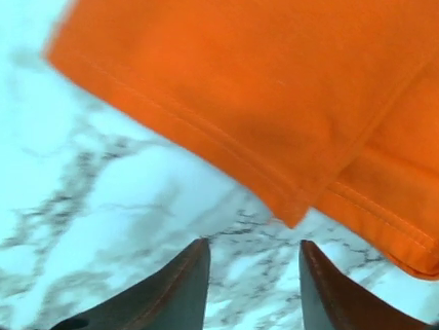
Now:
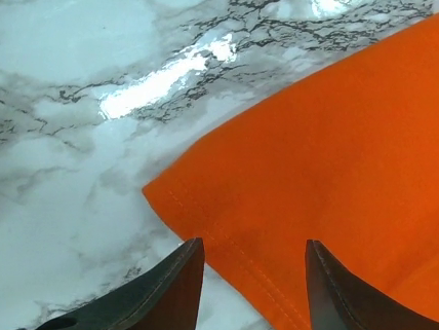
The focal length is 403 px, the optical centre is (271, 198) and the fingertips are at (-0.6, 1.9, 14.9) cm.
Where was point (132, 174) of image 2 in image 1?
[40, 45]
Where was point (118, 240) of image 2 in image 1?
[58, 126]
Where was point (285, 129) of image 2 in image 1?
out of view
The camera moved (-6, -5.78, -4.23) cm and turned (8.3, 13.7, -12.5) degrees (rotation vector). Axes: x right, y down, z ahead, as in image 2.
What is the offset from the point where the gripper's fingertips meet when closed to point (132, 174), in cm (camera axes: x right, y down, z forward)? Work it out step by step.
Same point in image 1: (40, 45)
Lens distortion: small
Without the rotation = (40, 45) rotated by (-8.3, -13.7, 12.5) degrees = (-51, 26)
Disparity in x = -51 - 132 = -183 px
Pixels from centre = -51 - 271 = -322 px
Depth = (focal length * move right - pixels from centre * move ahead) / disparity = (403 * (-6) - (-322) * (-4.23)) / (-183) = (-2418 - 1362.06) / (-183) = -3780.06 / (-183) = 20.7 cm
Right of the camera = (x - centre x) * depth / focal length = (132 - 271) * 20.7 / 403 = -7.1 cm
Down from the camera = (y - centre y) * depth / focal length = (174 - 198) * 20.7 / 403 = -1.2 cm
From the fingertips = (right, down, depth) - fingertips = (-7.1, -1.2, 20.7) - (-0.6, 1.9, 14.9) = (-6.5, -3.1, 5.8) cm
Between the fingers? no
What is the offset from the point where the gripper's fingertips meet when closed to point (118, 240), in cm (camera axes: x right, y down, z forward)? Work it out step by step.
Same point in image 1: (58, 126)
Lens distortion: small
Without the rotation = (58, 126) rotated by (-8.3, -13.7, 12.5) degrees = (-58, 116)
Disparity in x = -58 - 118 = -176 px
Pixels from centre = -58 - 271 = -329 px
Depth = (focal length * move right - pixels from centre * move ahead) / disparity = (403 * (-6) - (-329) * (-4.23)) / (-176) = (-2418 - 1391.67) / (-176) = -3809.67 / (-176) = 21.6 cm
Right of the camera = (x - centre x) * depth / focal length = (118 - 271) * 21.6 / 403 = -8.2 cm
Down from the camera = (y - centre y) * depth / focal length = (240 - 198) * 21.6 / 403 = 2.3 cm
From the fingertips = (right, down, depth) - fingertips = (-8.2, 2.3, 21.6) - (-0.6, 1.9, 14.9) = (-7.6, 0.4, 6.7) cm
Between the fingers? no
